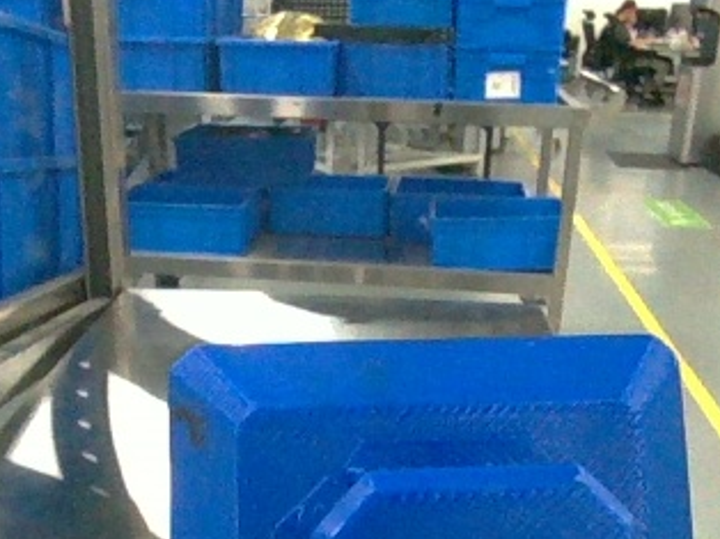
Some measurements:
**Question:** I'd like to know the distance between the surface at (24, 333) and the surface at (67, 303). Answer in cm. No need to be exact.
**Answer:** I get 16 cm.

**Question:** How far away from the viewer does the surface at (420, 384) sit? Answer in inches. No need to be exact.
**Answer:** 3 in, roughly.

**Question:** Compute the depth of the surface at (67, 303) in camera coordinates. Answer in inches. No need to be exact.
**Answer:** About 46 in.

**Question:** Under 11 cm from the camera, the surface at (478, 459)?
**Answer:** yes

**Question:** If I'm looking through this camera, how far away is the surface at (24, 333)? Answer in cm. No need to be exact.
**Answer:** Approximately 100 cm.

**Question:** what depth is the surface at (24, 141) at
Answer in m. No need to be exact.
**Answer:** Estimated at 1.11 m.

